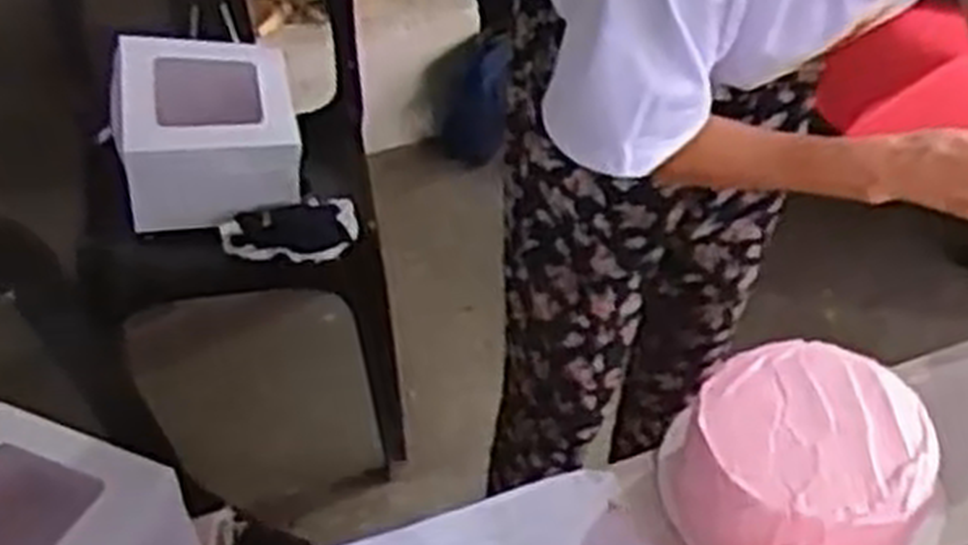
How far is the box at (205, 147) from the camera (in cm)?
166.0
